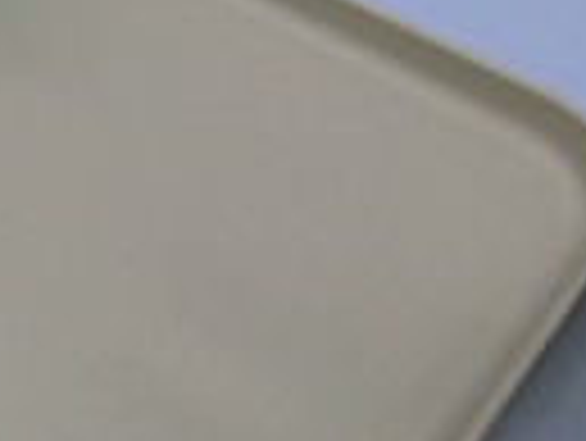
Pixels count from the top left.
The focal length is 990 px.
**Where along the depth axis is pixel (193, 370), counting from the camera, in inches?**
7.4 in

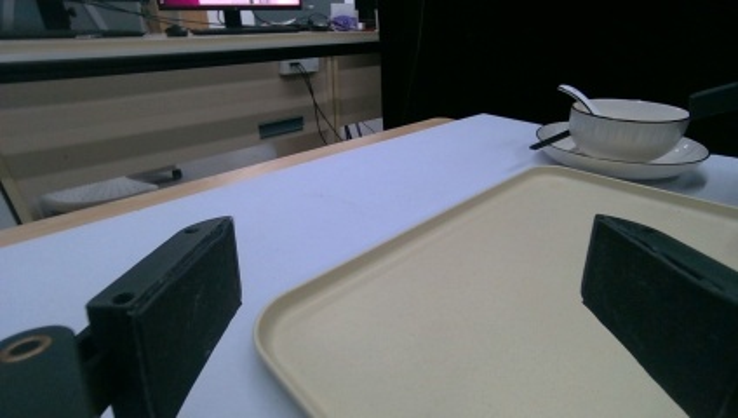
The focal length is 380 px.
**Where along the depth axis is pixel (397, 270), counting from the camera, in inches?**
10.6 in

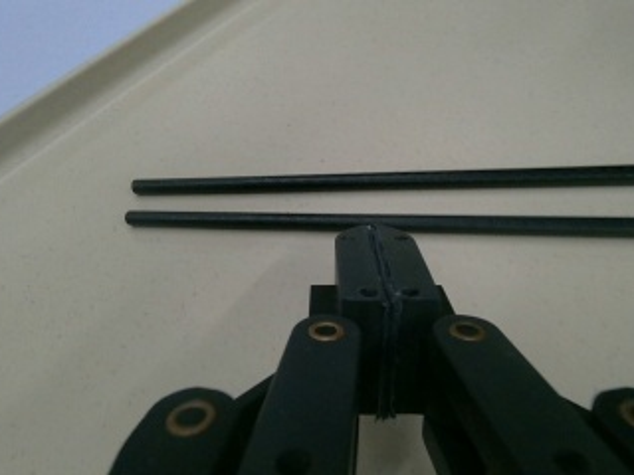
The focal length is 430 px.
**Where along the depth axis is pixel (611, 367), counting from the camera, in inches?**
4.3 in

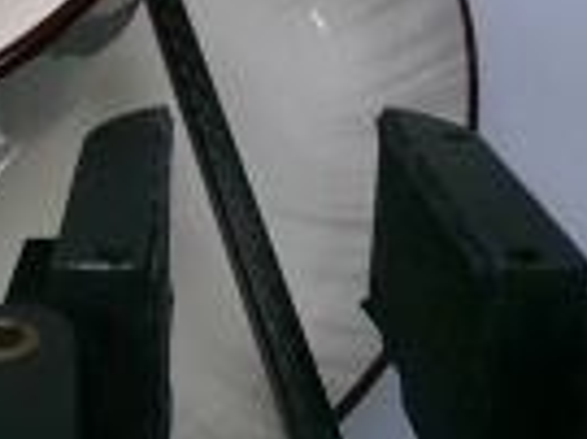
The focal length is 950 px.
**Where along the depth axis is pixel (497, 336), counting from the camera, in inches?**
3.0 in

